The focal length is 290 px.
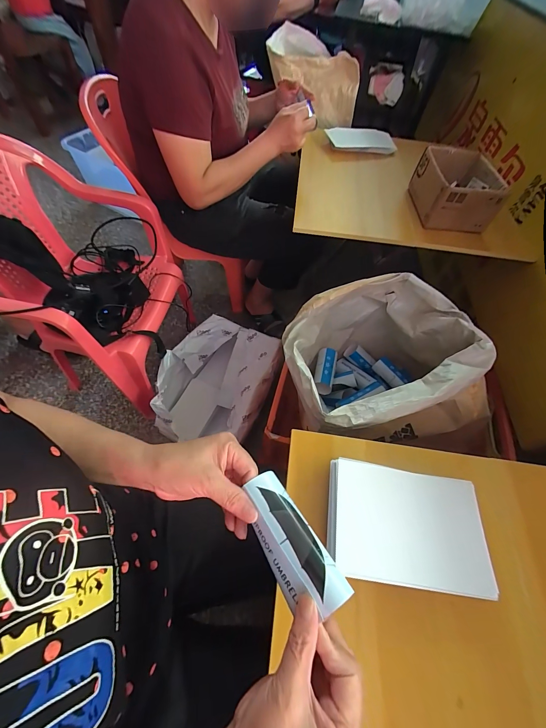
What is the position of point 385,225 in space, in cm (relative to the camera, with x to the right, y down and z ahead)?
(34.8, -43.2, 90.2)

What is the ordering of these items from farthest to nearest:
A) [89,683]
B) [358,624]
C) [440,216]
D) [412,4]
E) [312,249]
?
1. [412,4]
2. [312,249]
3. [440,216]
4. [358,624]
5. [89,683]

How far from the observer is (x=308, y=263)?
1005 millimetres

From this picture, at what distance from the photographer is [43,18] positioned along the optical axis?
159.7 centimetres

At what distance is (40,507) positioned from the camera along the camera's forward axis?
0.205 m

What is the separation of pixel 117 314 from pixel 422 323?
2.589 ft

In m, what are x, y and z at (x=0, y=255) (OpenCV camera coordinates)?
(-0.601, -0.239, 0.639)

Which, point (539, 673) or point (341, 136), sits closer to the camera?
point (539, 673)

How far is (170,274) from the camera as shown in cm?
92.2

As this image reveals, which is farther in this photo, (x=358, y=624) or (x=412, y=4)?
(x=412, y=4)

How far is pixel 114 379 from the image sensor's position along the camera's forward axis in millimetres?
773

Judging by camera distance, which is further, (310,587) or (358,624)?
(358,624)

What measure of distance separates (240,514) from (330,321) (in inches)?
23.41

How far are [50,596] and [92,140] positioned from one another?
1.922 metres

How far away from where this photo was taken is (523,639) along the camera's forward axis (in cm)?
33.1

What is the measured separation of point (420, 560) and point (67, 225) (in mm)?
1956

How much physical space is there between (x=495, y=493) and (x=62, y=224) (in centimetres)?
201.8

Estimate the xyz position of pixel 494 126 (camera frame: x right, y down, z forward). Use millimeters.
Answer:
(741, -793, 969)

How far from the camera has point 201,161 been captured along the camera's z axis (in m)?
0.728

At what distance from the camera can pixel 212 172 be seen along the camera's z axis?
0.750 m

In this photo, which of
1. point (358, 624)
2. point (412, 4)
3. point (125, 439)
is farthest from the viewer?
point (412, 4)

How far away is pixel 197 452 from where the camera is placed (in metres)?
0.283

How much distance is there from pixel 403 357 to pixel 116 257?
92.8 centimetres
